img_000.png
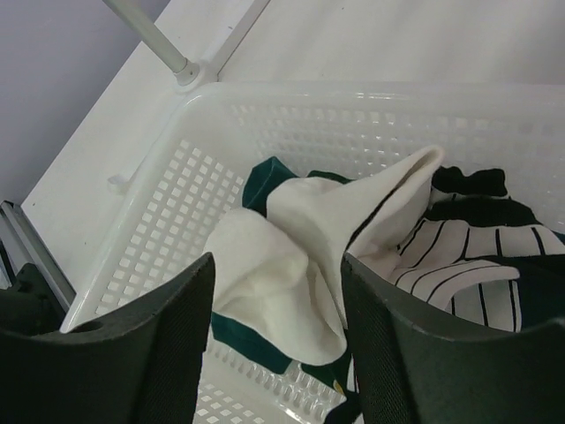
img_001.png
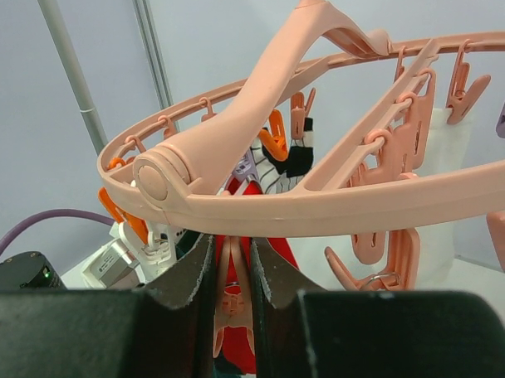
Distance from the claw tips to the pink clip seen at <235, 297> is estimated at 3.2 centimeters.
